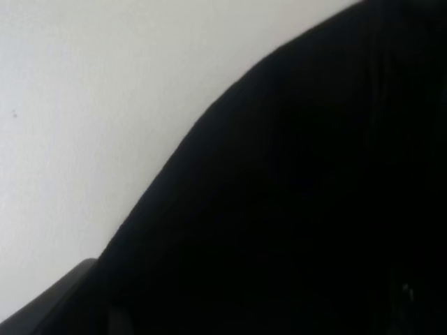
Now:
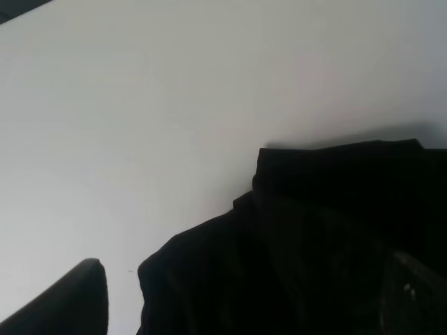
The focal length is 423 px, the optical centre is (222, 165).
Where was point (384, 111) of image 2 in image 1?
out of view
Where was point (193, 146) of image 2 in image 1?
out of view
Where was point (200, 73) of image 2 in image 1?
out of view
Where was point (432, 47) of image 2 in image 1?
out of view
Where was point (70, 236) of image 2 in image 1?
out of view
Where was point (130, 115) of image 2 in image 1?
out of view
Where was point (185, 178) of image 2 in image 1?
out of view
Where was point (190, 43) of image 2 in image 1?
out of view
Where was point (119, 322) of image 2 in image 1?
out of view
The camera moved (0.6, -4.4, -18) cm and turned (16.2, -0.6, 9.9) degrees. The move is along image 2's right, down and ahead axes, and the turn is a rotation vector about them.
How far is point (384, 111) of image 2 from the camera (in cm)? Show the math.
In image 1: out of view, so can't triangulate
Depth by eye ≈ 29.0 cm
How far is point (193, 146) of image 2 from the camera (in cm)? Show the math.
In image 1: out of view, so can't triangulate
Depth by eye ≈ 29.6 cm
